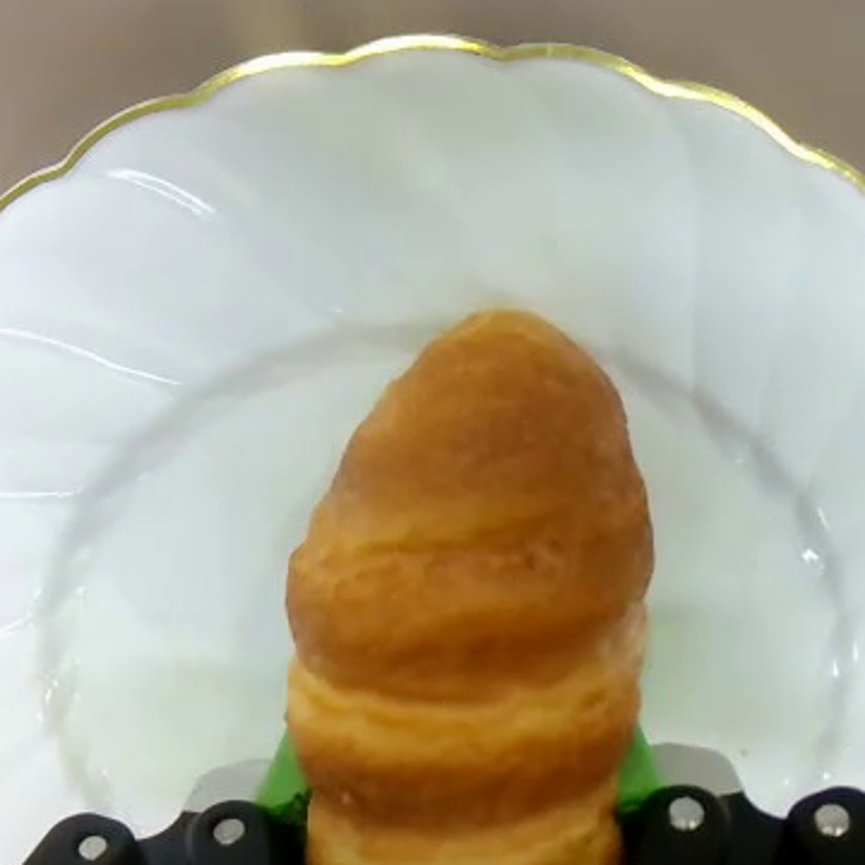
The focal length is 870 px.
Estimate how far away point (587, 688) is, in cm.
9.5
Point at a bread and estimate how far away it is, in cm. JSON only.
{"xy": [472, 563], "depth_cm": 9.2}
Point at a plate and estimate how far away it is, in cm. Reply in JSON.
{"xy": [118, 400], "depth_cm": 10.5}
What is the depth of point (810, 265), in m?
0.10
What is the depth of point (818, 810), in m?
0.10
